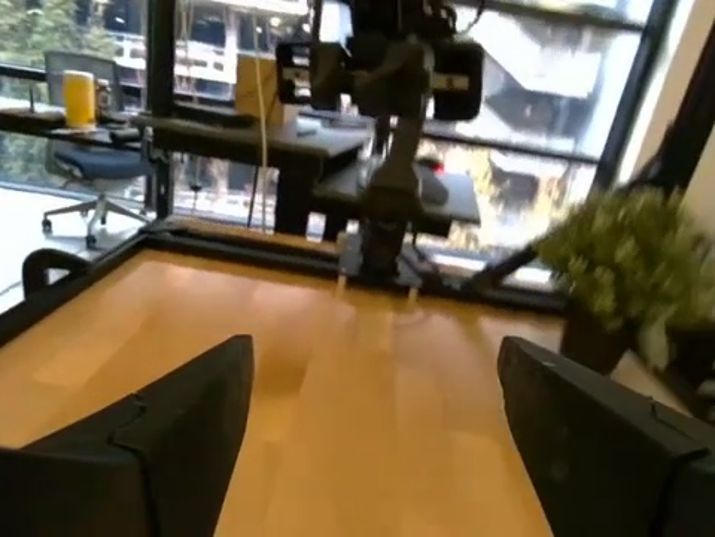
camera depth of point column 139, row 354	47.5 cm
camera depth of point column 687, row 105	63.6 cm
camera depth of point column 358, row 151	130.4 cm
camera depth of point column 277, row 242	81.1 cm
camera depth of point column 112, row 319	52.2 cm
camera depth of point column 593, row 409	7.4 cm
